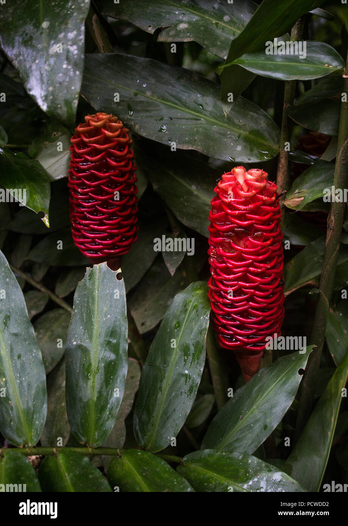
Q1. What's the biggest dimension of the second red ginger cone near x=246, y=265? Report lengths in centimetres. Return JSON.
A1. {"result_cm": 19.7}

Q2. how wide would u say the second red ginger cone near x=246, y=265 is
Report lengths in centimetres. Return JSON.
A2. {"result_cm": 6.7}

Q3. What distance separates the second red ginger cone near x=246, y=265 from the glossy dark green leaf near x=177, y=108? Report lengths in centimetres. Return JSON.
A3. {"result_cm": 20.7}

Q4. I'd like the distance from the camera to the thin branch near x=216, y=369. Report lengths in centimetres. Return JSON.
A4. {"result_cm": 72.9}

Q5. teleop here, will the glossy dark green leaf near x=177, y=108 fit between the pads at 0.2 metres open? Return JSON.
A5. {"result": true}

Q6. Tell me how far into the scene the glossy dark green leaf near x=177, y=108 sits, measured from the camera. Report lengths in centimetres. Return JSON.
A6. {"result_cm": 64.2}

